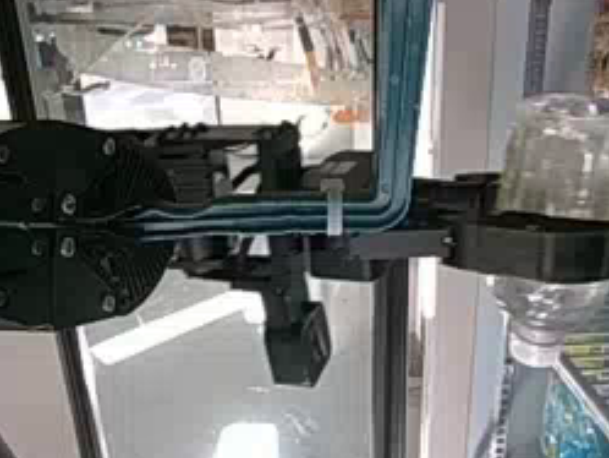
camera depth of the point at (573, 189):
10 inches.
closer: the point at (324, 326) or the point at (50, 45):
The point at (324, 326).
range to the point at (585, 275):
9 inches.
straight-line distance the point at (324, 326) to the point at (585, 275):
8 inches.
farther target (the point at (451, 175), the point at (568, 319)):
The point at (451, 175).
